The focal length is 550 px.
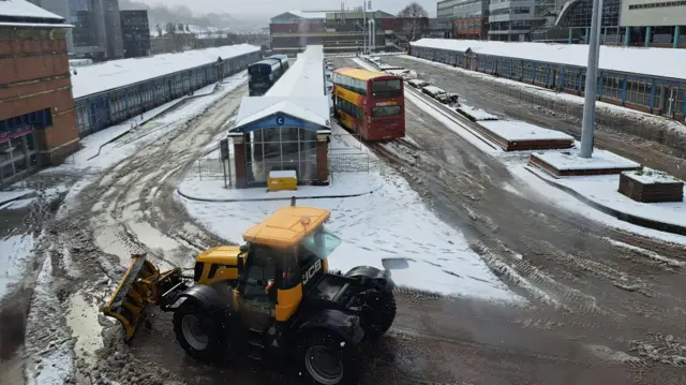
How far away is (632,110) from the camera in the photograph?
126 feet

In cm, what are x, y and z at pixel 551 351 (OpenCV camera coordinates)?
(386, 294, 1019)

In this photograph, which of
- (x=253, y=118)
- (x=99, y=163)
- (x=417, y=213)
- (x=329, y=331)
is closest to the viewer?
(x=329, y=331)

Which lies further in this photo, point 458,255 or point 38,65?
point 38,65

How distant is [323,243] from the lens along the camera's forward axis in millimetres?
9336

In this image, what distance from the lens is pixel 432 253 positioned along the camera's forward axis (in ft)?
49.9

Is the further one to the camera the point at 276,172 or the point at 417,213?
the point at 276,172

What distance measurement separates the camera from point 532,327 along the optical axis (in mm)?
11117

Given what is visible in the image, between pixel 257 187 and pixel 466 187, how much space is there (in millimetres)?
8438

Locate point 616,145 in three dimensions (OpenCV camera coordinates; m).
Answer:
(14.15, -2.44, 28.41)

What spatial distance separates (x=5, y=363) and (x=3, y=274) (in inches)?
200

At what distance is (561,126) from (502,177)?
43.3 feet

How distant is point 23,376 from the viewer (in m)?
9.69

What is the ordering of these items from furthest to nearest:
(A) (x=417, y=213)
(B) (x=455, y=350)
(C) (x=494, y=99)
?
(C) (x=494, y=99), (A) (x=417, y=213), (B) (x=455, y=350)

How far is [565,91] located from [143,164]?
37.3 meters

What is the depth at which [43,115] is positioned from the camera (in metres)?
26.8

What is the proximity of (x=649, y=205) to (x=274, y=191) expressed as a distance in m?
13.4

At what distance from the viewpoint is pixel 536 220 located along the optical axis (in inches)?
704

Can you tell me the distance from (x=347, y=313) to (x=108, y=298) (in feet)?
21.9

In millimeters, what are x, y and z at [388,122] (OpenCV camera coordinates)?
(2559, -3913, 30875)

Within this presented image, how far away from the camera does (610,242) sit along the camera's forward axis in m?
15.8

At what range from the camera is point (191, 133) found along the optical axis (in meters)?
34.9

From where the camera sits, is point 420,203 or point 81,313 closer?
point 81,313
